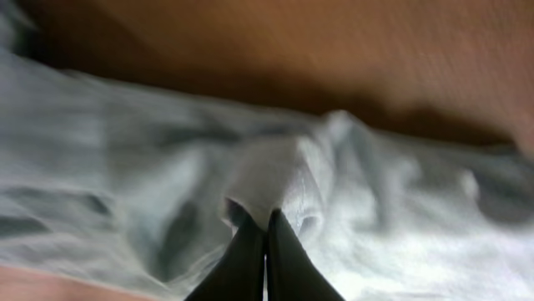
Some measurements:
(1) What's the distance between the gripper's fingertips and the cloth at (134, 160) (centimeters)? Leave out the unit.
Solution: 9.1
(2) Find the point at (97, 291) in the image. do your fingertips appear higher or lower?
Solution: higher
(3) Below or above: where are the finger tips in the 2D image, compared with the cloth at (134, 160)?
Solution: below
